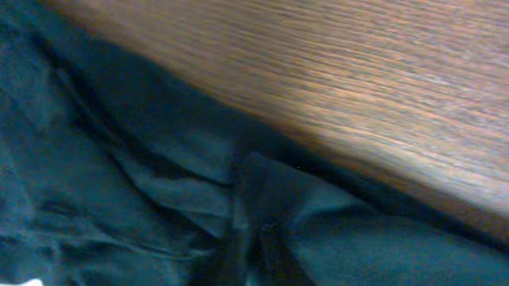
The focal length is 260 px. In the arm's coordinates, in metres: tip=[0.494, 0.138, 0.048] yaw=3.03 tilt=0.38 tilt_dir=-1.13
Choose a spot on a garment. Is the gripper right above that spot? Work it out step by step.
Garment: pixel (161, 194)
Spot straight below the gripper: (268, 201)
Gap right in the picture ~ -0.060 m
Gap up in the picture ~ 0.001 m
Picture right, in the arm's axes = (cos(yaw), sin(yaw)) = (cos(3.03), sin(3.03)) = (-0.994, 0.111)
Picture up, in the arm's axes = (-sin(yaw), cos(yaw)) = (-0.111, -0.994)
Move = gap right * picture right + gap up * picture up = -0.060 * (-0.994, 0.111) + 0.001 * (-0.111, -0.994) = (0.060, -0.008) m
New position = tip + move = (0.494, 0.138) + (0.060, -0.008) = (0.554, 0.130) m
Length of the move = sqrt(0.060**2 + (-0.008)**2) = 0.061 m
Lined up (within 0.02 m)? 0.061 >= 0.02, so no
